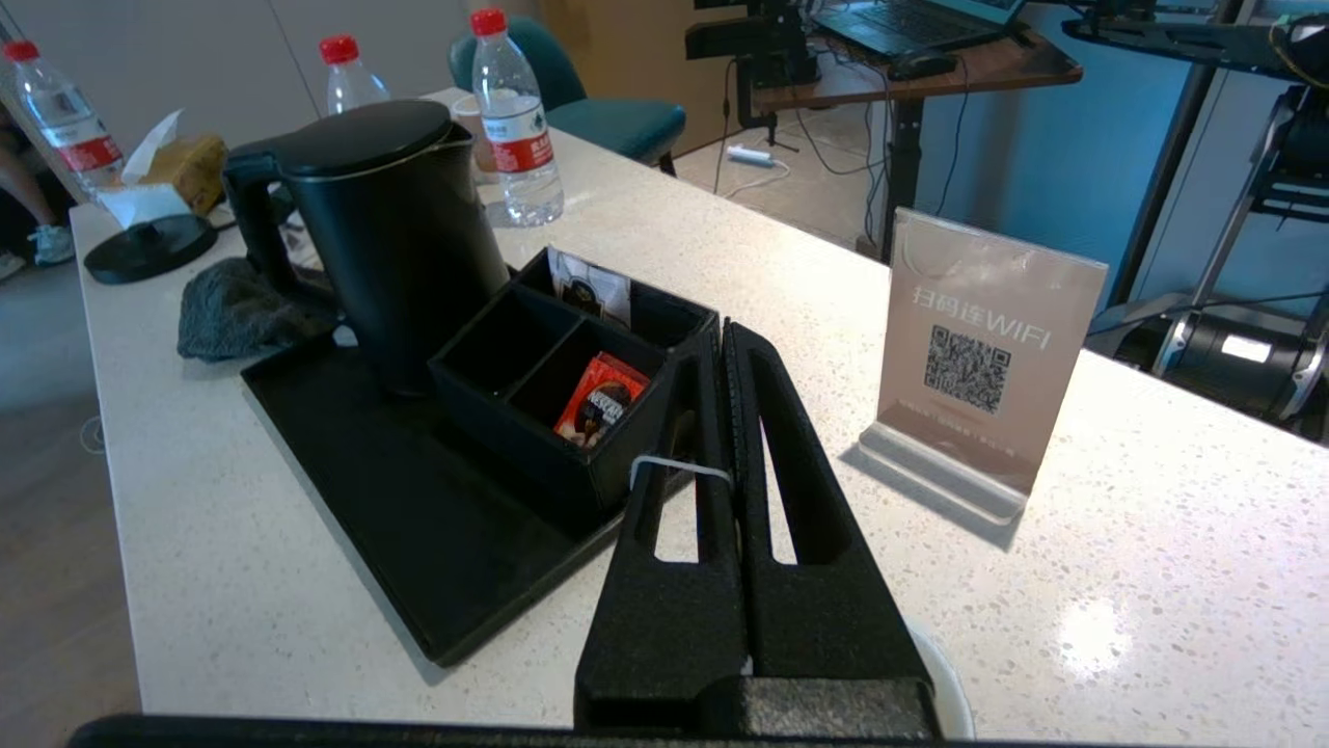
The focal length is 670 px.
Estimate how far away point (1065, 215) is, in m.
1.45
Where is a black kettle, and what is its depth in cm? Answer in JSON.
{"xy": [371, 167], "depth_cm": 43.2}
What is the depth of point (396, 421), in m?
0.52
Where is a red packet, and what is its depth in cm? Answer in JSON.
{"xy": [611, 385], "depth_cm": 43.4}
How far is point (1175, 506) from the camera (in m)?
0.37
